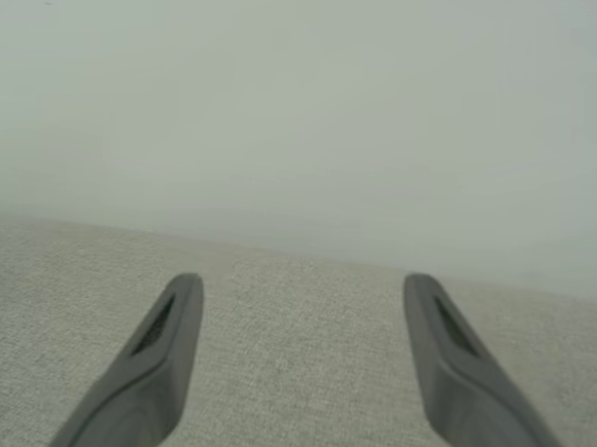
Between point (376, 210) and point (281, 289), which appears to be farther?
point (376, 210)

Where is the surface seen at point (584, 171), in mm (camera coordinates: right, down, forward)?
(241, -44, 427)

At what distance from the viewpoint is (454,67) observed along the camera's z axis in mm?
428

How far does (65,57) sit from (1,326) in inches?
14.47

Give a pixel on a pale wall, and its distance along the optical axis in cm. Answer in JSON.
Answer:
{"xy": [360, 80], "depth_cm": 45.7}

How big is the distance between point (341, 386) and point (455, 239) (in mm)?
297

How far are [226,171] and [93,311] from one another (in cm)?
27.6

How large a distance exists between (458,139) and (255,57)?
0.657 feet

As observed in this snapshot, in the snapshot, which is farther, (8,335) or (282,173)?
(282,173)

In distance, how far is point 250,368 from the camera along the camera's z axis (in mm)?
245

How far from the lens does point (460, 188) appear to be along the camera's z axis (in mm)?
469

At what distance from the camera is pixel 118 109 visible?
1.819 ft

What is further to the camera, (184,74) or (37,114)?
(37,114)

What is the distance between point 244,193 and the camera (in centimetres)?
54.7

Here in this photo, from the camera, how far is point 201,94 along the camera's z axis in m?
0.513

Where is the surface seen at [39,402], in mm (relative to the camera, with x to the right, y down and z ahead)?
(-122, 84, 228)

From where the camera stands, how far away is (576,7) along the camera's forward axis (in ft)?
1.256

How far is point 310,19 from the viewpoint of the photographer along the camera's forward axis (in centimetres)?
44.9
